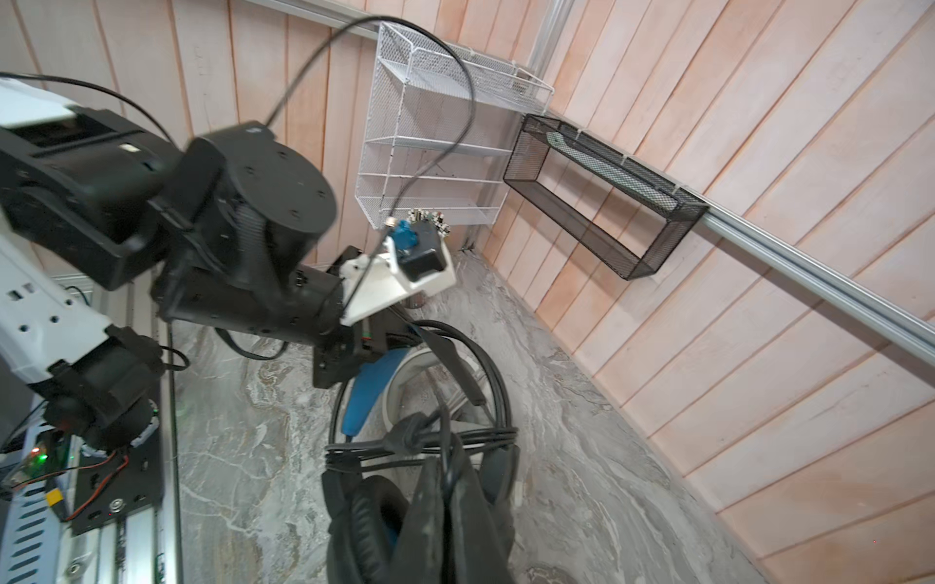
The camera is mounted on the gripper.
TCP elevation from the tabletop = 0.386 meters
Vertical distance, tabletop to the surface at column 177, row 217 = 0.361 meters
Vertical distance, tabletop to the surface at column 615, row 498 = 0.000 meters
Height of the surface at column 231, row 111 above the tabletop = 0.265 meters
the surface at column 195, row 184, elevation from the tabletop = 0.382 meters
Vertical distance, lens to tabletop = 0.481 meters
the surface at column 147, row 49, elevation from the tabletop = 0.329 meters
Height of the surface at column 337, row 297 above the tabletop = 0.302 meters
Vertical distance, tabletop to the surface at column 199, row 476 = 0.000 meters
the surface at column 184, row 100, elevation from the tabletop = 0.273 meters
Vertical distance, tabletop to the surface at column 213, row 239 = 0.358 meters
